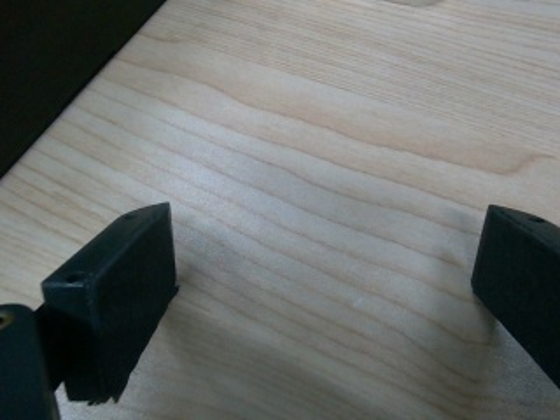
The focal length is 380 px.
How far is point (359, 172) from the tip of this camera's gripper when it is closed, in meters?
0.025

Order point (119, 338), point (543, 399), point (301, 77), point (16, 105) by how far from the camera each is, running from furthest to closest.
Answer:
point (301, 77) → point (16, 105) → point (543, 399) → point (119, 338)

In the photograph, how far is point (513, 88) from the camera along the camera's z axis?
132 mm

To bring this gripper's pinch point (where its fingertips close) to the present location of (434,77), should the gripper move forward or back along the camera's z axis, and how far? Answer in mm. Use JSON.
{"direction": "forward", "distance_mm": 23}

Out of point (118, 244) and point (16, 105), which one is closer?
point (118, 244)

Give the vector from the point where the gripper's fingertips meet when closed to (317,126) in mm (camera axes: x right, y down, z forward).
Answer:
(2, -36, 14)

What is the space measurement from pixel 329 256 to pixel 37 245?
0.271ft

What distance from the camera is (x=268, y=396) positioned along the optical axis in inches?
3.50

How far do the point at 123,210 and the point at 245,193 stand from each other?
0.037 m

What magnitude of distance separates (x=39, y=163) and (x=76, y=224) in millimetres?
28

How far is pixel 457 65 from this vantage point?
0.451ft

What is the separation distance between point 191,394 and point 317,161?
0.074 m

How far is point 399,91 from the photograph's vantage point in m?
0.132

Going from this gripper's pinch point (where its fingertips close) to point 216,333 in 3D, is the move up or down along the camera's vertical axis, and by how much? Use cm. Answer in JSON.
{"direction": "down", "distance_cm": 2.3}

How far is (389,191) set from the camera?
114mm

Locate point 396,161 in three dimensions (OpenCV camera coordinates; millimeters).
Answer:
(37, -15, 119)

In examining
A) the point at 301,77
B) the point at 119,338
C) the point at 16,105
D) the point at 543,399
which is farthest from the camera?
the point at 301,77

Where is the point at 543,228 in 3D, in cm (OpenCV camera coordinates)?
(5.2, 0.4, 7.4)

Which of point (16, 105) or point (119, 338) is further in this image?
point (16, 105)

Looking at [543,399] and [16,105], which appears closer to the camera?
[543,399]

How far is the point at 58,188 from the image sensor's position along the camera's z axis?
0.117 metres

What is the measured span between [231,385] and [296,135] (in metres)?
0.076

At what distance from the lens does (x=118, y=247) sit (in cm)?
6.9

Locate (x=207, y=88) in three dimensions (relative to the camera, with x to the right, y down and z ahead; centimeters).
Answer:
(-2.6, -4.3, 13.5)

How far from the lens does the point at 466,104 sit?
12.9cm

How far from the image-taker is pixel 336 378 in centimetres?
9.0

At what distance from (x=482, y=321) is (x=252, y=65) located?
111 mm
